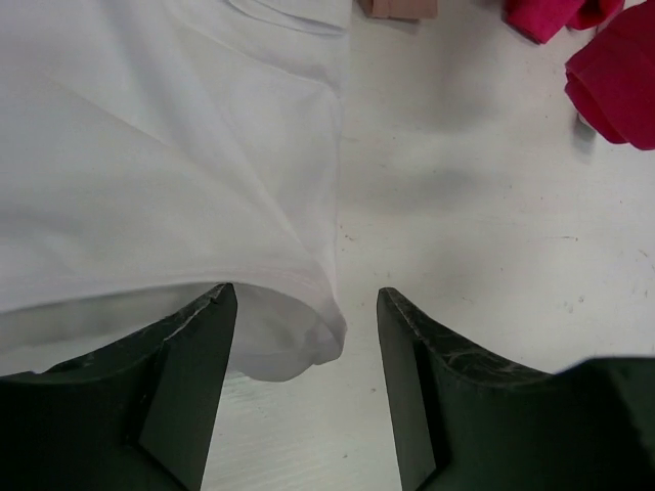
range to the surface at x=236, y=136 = 192 millimeters
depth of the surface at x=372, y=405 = 226 millimeters
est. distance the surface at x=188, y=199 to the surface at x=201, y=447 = 88 millimeters
